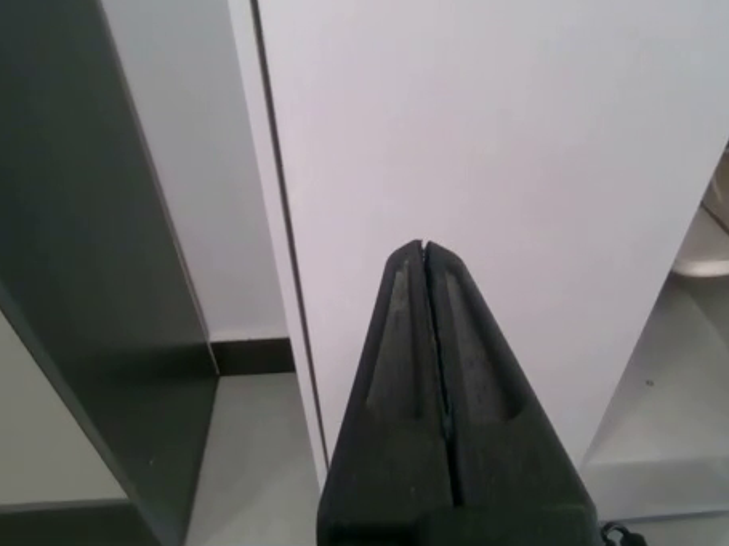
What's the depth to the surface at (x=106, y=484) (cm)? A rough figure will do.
approx. 46 cm

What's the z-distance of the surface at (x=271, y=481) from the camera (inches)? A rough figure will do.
approx. 25 in

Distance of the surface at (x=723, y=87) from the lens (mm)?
approx. 248 mm

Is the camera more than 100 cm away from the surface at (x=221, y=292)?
no

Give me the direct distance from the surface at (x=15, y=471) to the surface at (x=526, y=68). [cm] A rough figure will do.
approx. 49 cm

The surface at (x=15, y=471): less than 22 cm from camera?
no

